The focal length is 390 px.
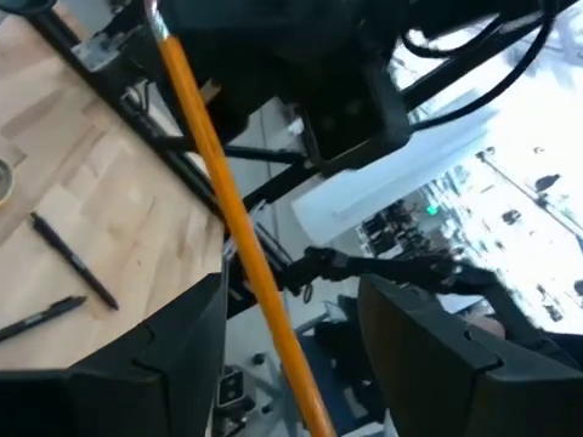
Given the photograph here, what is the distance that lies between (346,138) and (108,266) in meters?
0.370

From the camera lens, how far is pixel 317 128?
0.224 metres

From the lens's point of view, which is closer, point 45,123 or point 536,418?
point 536,418

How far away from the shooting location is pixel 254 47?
175 mm

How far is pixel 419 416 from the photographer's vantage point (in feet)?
0.251

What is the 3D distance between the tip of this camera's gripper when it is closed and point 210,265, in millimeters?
592

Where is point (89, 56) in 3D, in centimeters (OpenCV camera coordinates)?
(-34.8, -27.9, 64.7)

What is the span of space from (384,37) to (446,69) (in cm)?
60.1

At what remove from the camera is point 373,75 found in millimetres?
207

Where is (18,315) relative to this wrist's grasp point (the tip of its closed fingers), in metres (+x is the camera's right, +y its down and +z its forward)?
(-0.247, 0.067, 0.222)

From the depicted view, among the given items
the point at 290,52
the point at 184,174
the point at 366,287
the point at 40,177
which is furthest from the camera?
the point at 184,174

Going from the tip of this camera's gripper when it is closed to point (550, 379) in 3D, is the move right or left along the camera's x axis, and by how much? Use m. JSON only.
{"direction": "right", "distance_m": 0.030}

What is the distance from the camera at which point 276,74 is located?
0.202 metres

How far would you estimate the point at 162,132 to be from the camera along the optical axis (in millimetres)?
735

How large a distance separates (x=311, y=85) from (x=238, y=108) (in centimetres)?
4.2

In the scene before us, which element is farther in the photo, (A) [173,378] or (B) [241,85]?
(B) [241,85]

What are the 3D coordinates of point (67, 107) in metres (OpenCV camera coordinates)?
(-0.337, -0.167, 0.562)

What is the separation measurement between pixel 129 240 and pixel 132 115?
0.919 ft

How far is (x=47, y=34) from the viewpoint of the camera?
609 millimetres

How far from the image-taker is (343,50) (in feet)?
0.682

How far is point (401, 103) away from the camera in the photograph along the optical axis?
21.5cm

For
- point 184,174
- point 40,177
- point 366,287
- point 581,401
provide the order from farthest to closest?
point 184,174
point 40,177
point 366,287
point 581,401

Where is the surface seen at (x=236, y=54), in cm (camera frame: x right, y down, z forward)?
(-2.5, -7.4, 17.6)

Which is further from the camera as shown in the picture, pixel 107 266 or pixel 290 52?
pixel 107 266

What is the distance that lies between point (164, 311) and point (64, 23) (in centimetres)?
76.7

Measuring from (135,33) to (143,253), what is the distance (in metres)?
0.396

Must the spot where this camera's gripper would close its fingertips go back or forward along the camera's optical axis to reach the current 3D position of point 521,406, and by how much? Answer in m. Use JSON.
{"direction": "back", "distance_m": 0.058}
